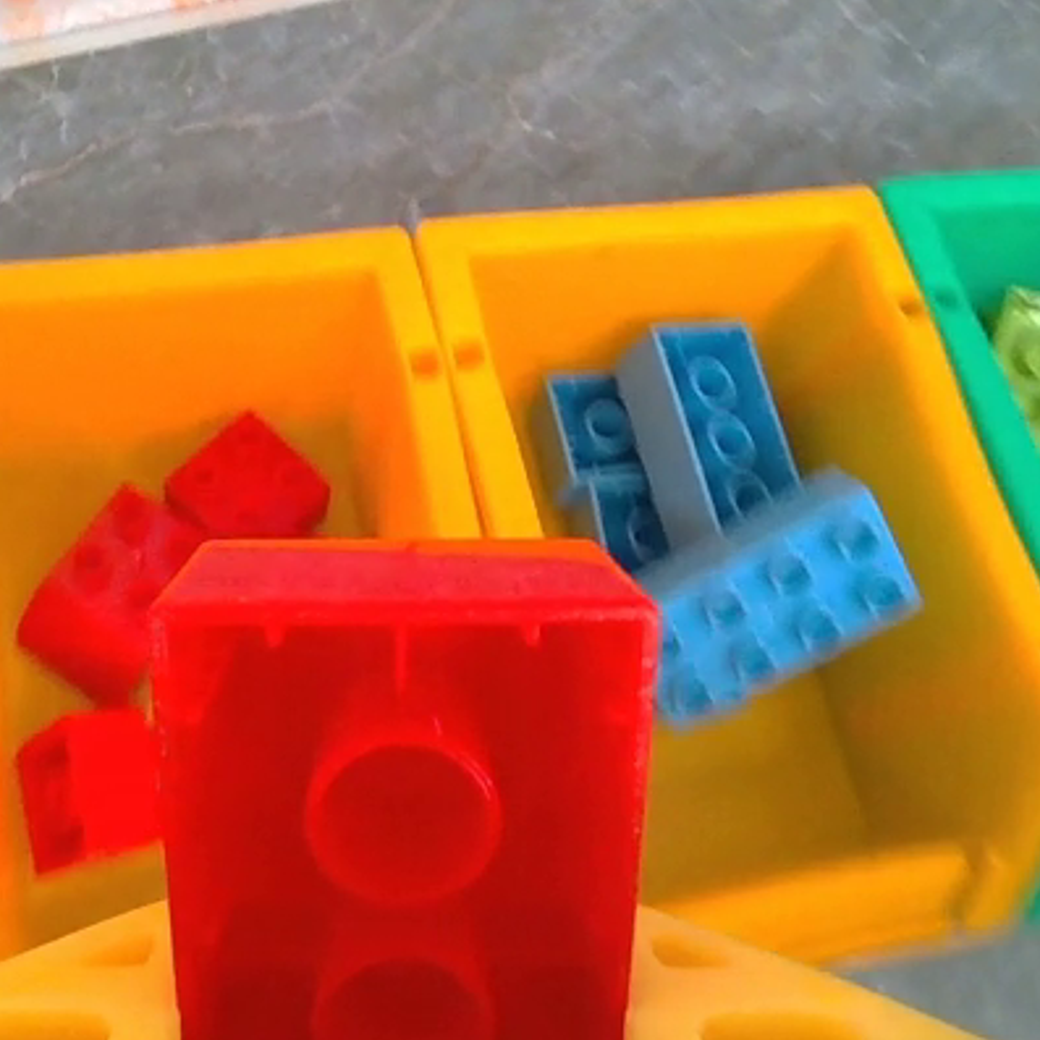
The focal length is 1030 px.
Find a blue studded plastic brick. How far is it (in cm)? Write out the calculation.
Location: (763, 601)
Opposite edges: (729, 536), (801, 670)
Apparent size = sqrt((801 - 729)^2 + (670 - 536)^2) = 152 px
True size ≈ 3.5 cm
Distance = focal length * true size / apparent size = 1030 * 3.5 / 152 = 23.7 cm
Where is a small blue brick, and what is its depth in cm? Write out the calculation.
Location: (585, 436)
Opposite edges: (568, 376), (594, 478)
Apparent size = sqrt((594 - 568)^2 + (478 - 376)^2) = 105 px
True size ≈ 2.9 cm
Distance = focal length * true size / apparent size = 1030 * 2.9 / 105 = 28.4 cm
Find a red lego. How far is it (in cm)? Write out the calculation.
Location: (404, 729)
Opposite edges: (168, 871), (635, 871)
Apparent size = 635 - 168 = 467 px
True size ≈ 2.8 cm
Distance = focal length * true size / apparent size = 1030 * 2.8 / 467 = 6.2 cm
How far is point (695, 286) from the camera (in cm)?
26.1
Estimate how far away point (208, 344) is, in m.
0.236
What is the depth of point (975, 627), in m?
0.231
